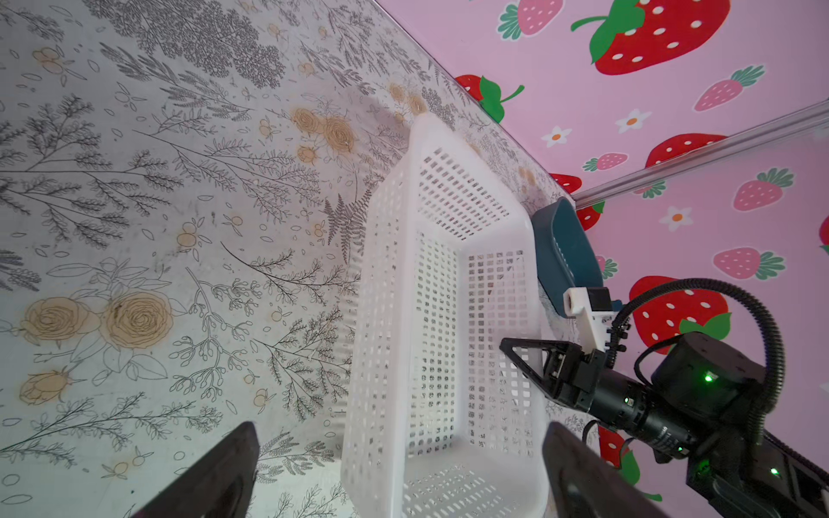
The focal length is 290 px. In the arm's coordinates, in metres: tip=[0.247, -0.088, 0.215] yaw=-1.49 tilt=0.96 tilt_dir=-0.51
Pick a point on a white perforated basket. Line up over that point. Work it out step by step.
White perforated basket: pixel (444, 418)
Spot straight below the gripper: (249, 393)
Error right in the image: about 0.240 m
Error up in the image: about -0.043 m
Image right, in the arm's axes = (cos(yaw), sin(yaw)) = (cos(-1.49), sin(-1.49)) = (0.081, -0.997)
Image up, in the arm's axes = (-sin(yaw), cos(yaw)) = (0.997, 0.081)
Move = error right * image right + error up * image up = 0.240 * (0.081, -0.997) + (-0.043) * (0.997, 0.081) = (-0.023, -0.243) m
New position = tip + move = (0.247, -0.088) + (-0.023, -0.243) = (0.224, -0.331) m
Distance to move = sqrt((-0.023)^2 + (-0.243)^2) = 0.244 m
Lined up before moving (within 0.02 m)? 0.244 >= 0.02, so no
